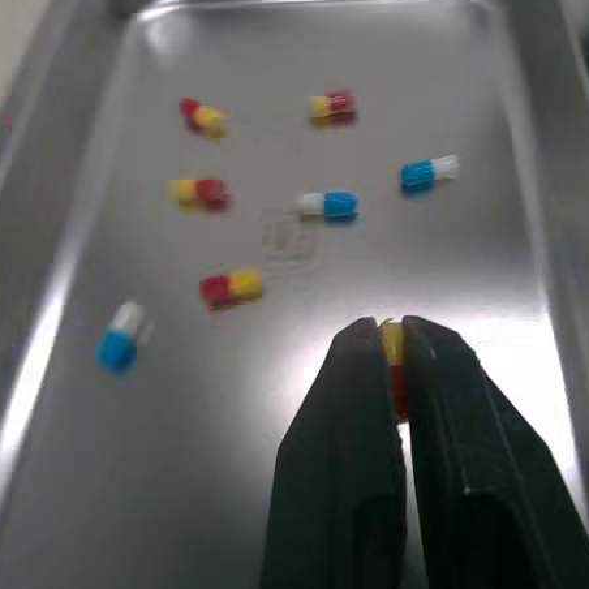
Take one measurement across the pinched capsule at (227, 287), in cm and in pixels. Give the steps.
Actual size ≈ 1.9 cm
Endpoints: (201, 293), (261, 281)
Apparent size = √((261 − 201)² + (293 − 281)²) = 61 px
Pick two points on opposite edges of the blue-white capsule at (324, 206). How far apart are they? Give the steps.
Actual size ≈ 2.1 cm
Endpoints: (296, 206), (357, 206)
Apparent size = 357 − 296 = 61 px
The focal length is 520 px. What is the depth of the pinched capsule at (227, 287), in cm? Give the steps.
Distance from the camera = focal length × actual size ÷ apparent size = 520 × 1.9 ÷ 61 = 16.2 cm
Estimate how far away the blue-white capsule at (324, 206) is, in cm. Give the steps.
Distance from the camera = focal length × actual size ÷ apparent size = 520 × 2.1 ÷ 61 = 17.9 cm
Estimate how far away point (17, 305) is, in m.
0.156
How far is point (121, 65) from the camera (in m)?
0.216
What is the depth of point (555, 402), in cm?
14.3
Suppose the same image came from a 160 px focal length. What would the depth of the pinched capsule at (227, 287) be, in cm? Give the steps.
Distance from the camera = focal length × actual size ÷ apparent size = 160 × 1.9 ÷ 61 = 5.0 cm
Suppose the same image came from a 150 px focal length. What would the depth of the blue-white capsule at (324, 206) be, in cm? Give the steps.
Distance from the camera = focal length × actual size ÷ apparent size = 150 × 2.1 ÷ 61 = 5.2 cm
